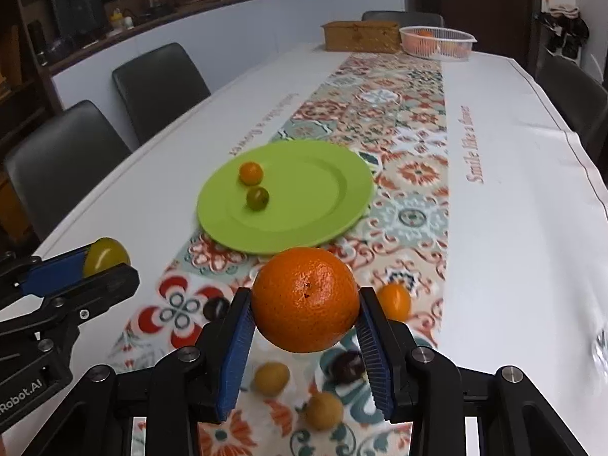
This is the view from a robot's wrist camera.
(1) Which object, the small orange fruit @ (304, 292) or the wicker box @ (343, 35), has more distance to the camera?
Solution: wicker box
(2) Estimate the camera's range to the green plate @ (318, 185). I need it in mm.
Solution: 397
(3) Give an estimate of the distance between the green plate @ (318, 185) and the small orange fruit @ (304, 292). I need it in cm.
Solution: 30
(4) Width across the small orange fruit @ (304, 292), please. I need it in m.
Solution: 0.04
